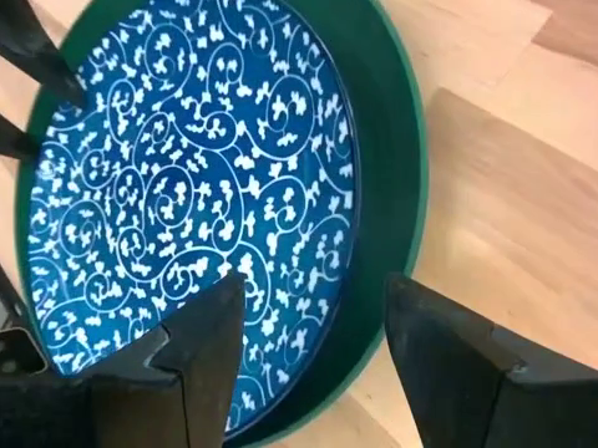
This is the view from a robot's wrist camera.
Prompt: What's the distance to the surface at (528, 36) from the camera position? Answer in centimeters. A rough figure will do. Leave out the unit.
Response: 16

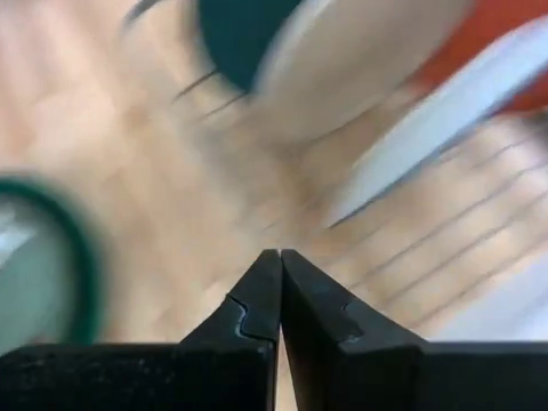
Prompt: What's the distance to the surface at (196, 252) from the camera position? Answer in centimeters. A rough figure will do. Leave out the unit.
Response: 35

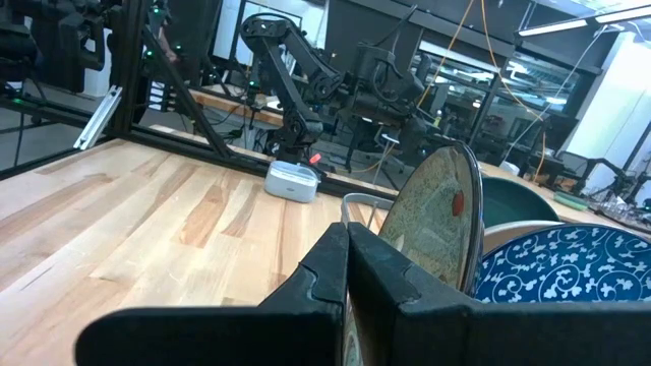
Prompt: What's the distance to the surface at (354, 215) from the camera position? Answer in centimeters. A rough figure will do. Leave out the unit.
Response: 70

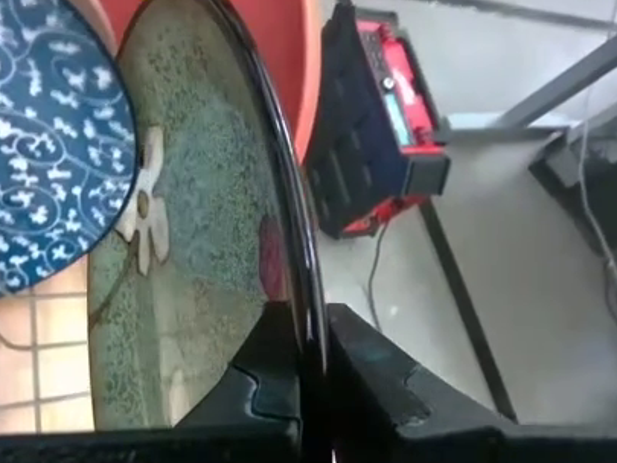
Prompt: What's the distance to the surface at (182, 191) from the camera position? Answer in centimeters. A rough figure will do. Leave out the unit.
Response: 16

